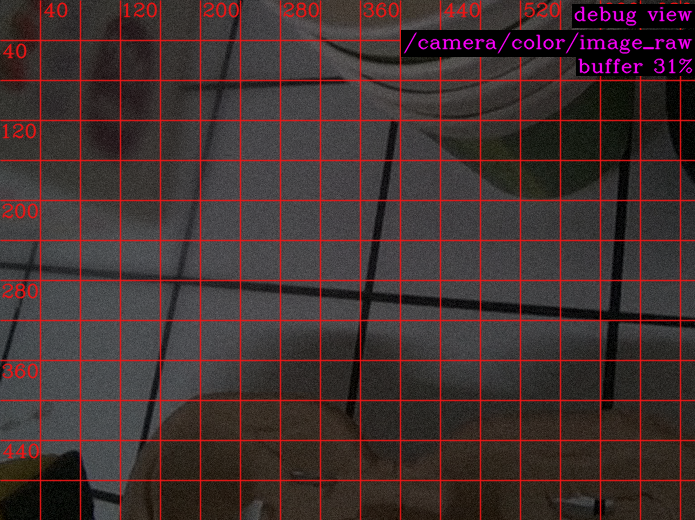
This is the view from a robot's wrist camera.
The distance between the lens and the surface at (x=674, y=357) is 23.9 centimeters.
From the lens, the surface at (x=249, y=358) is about 31.7 centimeters away.
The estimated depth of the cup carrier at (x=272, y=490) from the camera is 29.2 centimeters.
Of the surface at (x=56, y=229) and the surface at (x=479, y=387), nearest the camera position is the surface at (x=479, y=387).
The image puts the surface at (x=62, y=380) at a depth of 36.2 centimeters.
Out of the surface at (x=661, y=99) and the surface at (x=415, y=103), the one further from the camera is the surface at (x=661, y=99).
